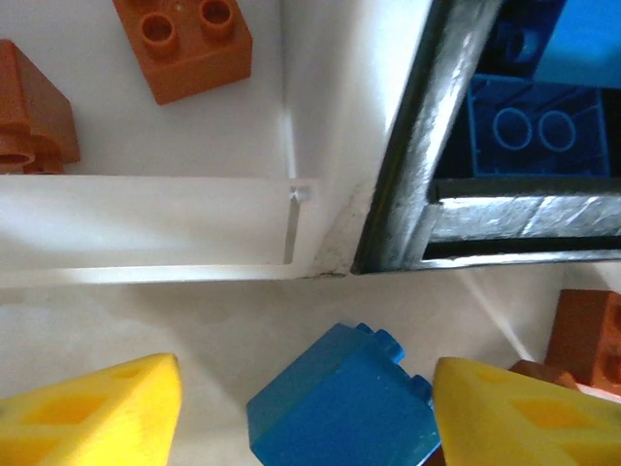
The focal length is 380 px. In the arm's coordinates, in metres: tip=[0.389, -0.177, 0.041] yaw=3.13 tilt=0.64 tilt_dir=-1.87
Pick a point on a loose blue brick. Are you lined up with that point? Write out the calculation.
Loose blue brick: pixel (335, 413)
Where the gripper would land if lowered vertically: (307, 375)
Error right in the image: about 0.006 m
Error up in the image: about -0.008 m
Image right, in the arm's axes = (cos(yaw), sin(yaw)) = (cos(3.13), sin(3.13)) = (-1.000, 0.012)
Image up, in the arm's axes = (-sin(yaw), cos(yaw)) = (-0.012, -1.000)
Move = error right * image right + error up * image up = 0.006 * (-1.000, 0.012) + (-0.008) * (-0.012, -1.000) = (-0.006, 0.008) m
Goal = tip + move = (0.389, -0.177) + (-0.006, 0.008) = (0.383, -0.169) m
Length of the move = sqrt((-0.006)^2 + 0.008^2) = 0.010 m
Lined up (within 0.02 m)? 0.010 < 0.02, so yes
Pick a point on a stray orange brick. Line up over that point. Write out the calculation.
Stray orange brick: pixel (592, 335)
Where the gripper would land if lowered vertically: (307, 375)
Error right in the image: about 0.095 m
Error up in the image: about 0.007 m
Image right, in the arm's axes = (cos(yaw), sin(yaw)) = (cos(3.13), sin(3.13)) = (-1.000, 0.012)
Image up, in the arm's axes = (-sin(yaw), cos(yaw)) = (-0.012, -1.000)
Move = error right * image right + error up * image up = 0.095 * (-1.000, 0.012) + 0.007 * (-0.012, -1.000) = (-0.095, -0.006) m
Goal = tip + move = (0.389, -0.177) + (-0.095, -0.006) = (0.294, -0.183) m
Length of the move = sqrt((-0.095)^2 + (-0.006)^2) = 0.095 m
Lined up before the move (within 0.02 m)? 0.095 >= 0.02, so no
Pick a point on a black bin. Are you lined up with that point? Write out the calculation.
Black bin: pixel (412, 165)
Where the gripper would land if lowered vertically: (307, 375)
Error right in the image: about 0.013 m
Error up in the image: about 0.044 m
Image right, in the arm's axes = (cos(yaw), sin(yaw)) = (cos(3.13), sin(3.13)) = (-1.000, 0.012)
Image up, in the arm's axes = (-sin(yaw), cos(yaw)) = (-0.012, -1.000)
Move = error right * image right + error up * image up = 0.013 * (-1.000, 0.012) + 0.044 * (-0.012, -1.000) = (-0.014, -0.044) m
Goal = tip + move = (0.389, -0.177) + (-0.014, -0.044) = (0.375, -0.221) m
Length of the move = sqrt((-0.014)^2 + (-0.044)^2) = 0.046 m
Lined up (within 0.02 m)? 0.046 >= 0.02, so no
